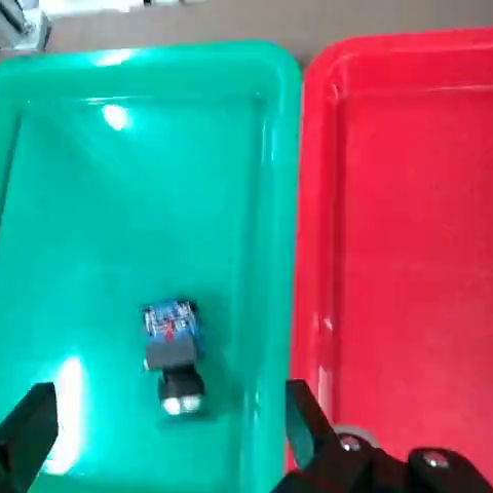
> Taking x to grow rightward, would the offset dx = x_object - x_centre for the green tray at (125, 177) be negative or positive?
Negative
> In a selfie-style mirrored version of this photo, is the green tray at (125, 177) on the left side?
No
